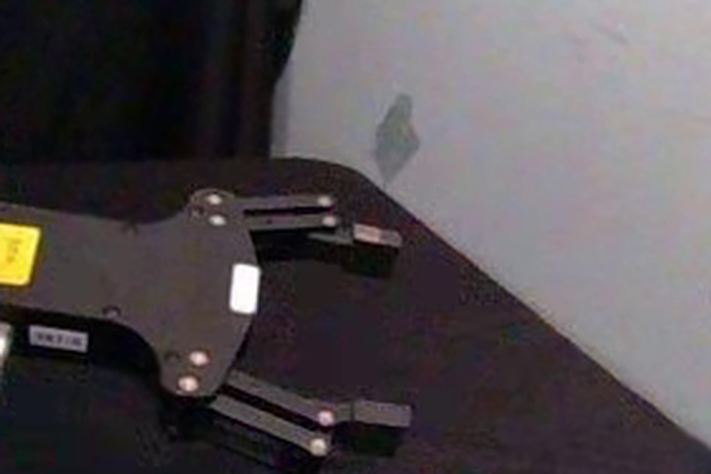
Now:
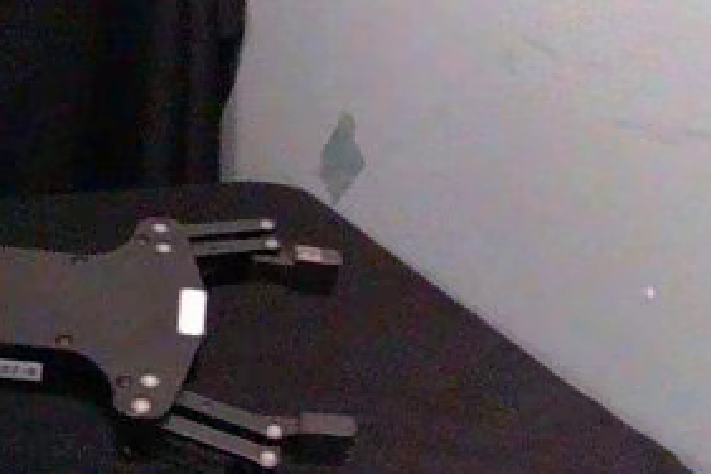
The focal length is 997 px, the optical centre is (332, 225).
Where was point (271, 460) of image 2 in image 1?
[321, 447]
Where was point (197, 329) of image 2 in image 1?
[249, 306]
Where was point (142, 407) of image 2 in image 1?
[190, 385]
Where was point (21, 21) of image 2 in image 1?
out of view
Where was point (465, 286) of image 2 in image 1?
[518, 276]
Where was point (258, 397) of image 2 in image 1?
[310, 381]
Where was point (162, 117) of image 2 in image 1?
[215, 90]
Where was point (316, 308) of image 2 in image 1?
[364, 292]
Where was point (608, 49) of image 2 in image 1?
[685, 37]
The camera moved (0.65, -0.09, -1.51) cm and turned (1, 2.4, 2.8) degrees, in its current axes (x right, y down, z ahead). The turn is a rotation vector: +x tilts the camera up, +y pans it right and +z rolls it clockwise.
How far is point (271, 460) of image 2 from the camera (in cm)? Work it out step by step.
In image 1: (321, 447)
Lens distortion: small
Without the rotation = (321, 447) rotated by (-1, -2.4, -2.8) degrees = (290, 467)
Parallax in x = 290 − 271 = 19 px
Pixels from centre = 290 − 332 = -42 px
Depth = (focal length × move right − pixels from centre × move ahead) / parallax = (997 × 0.65 − (-42) × (-1.51)) / 19 = (648.05 − 63.42) / 19 = 584.63 / 19 = 30.8 cm
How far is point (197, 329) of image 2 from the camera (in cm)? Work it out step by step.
In image 1: (249, 306)
Lens distortion: small
Without the rotation = (249, 306) rotated by (-1, -2.4, -2.8) degrees = (211, 329)
Parallax in x = 211 − 197 = 14 px
Pixels from centre = 211 − 332 = -121 px
Depth = (focal length × move right − pixels from centre × move ahead) / parallax = (997 × 0.65 − (-121) × (-1.51)) / 14 = (648.05 − 182.71) / 14 = 465.34 / 14 = 33.2 cm
